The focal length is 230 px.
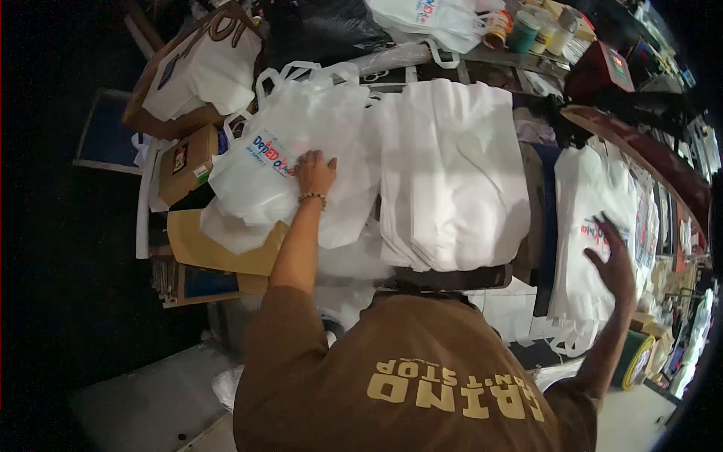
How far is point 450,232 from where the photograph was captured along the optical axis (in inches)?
18.47

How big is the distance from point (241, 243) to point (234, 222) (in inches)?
2.22

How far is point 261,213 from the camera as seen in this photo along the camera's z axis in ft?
1.652

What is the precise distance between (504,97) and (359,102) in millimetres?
394

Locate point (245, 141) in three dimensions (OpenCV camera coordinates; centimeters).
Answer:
(-42.7, -28.4, 64.5)

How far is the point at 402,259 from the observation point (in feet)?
1.752

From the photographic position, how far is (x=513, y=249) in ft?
1.524

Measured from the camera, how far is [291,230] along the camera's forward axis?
44.0 cm

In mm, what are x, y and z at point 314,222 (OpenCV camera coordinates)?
(-126, -9, 476)

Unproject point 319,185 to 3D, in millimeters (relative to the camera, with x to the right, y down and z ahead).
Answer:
(-135, -100, 550)

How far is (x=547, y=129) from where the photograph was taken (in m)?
0.480

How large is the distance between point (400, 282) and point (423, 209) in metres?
0.234

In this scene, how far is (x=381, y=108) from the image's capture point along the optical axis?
546 mm

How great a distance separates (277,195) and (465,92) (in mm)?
526

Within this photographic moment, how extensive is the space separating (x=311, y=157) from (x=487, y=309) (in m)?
1.291

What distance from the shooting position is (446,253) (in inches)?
18.93

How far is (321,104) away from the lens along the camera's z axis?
23.24 inches

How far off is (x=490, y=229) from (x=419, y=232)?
0.534 feet
